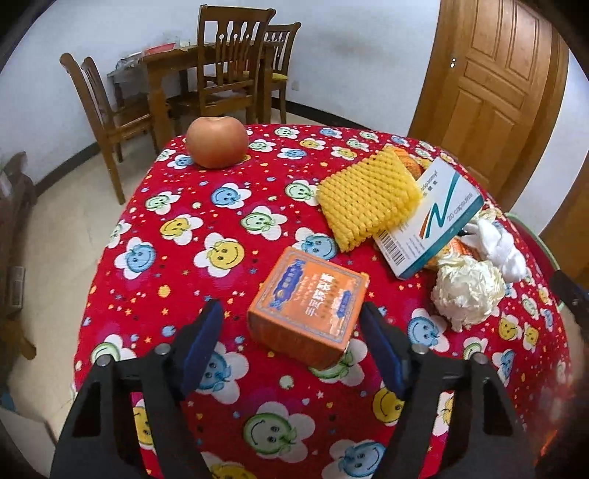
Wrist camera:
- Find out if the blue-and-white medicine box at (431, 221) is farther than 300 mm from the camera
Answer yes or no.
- No
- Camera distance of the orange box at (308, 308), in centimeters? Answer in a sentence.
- The orange box at (308, 308) is at a depth of 10 cm.
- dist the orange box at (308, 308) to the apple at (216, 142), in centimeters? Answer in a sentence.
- The real-world distance between the orange box at (308, 308) and the apple at (216, 142) is approximately 21 cm.
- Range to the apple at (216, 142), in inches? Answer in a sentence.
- From the viewpoint of this photo, the apple at (216, 142) is 9 in away.
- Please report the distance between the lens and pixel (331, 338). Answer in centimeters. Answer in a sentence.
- Measured from the camera, pixel (331, 338) is 9 cm away.
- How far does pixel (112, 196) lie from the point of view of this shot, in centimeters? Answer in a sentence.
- From the lens, pixel (112, 196) is about 106 cm away.
